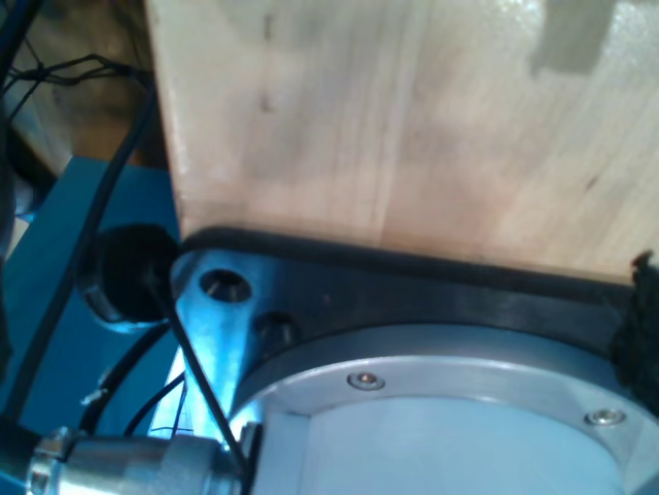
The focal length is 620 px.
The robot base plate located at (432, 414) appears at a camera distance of 0.14 meters.
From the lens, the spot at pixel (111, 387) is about 0.22 meters away.
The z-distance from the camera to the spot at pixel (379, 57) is 0.10 meters.
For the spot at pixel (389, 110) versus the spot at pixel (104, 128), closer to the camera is the spot at pixel (389, 110).
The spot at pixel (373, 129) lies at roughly 0.11 meters from the camera.
